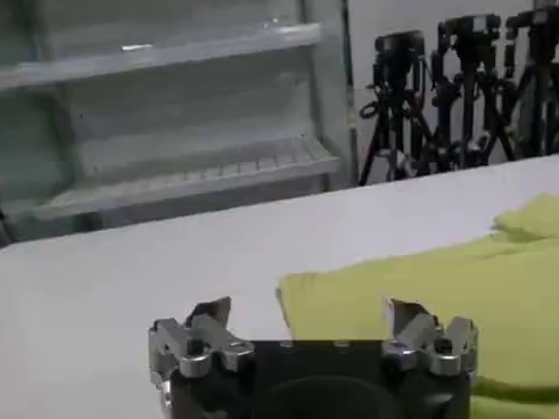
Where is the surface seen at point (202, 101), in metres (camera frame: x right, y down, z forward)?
(-0.286, -0.397, 1.397)

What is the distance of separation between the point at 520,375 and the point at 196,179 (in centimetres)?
98.9

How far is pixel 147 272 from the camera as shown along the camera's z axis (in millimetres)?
492

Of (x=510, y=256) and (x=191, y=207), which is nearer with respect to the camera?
(x=510, y=256)

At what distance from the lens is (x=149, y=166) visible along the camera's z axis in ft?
4.471

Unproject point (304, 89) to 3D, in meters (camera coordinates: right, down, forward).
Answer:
(0.094, -0.451, 1.417)

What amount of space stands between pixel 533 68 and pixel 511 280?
1254 mm

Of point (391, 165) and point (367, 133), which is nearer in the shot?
point (391, 165)

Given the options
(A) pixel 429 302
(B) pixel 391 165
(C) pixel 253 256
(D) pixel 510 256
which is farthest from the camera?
(B) pixel 391 165

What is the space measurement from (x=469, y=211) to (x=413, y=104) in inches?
27.24

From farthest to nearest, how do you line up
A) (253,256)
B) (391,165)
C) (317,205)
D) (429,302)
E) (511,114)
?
(511,114) → (391,165) → (317,205) → (253,256) → (429,302)

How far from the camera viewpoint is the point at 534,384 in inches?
10.02

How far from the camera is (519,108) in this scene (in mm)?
1447

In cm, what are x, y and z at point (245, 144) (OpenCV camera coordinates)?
(-13.3, -25.4, 146.9)

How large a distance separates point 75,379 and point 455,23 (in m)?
1.344

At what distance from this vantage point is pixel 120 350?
35.2 cm

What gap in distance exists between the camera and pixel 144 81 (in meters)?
1.353

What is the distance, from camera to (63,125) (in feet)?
4.483

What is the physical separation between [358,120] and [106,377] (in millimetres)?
1411

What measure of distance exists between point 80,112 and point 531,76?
161.0cm

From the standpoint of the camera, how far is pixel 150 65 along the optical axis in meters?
1.025

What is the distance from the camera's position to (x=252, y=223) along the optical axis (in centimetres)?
59.5

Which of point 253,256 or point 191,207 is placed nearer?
point 253,256
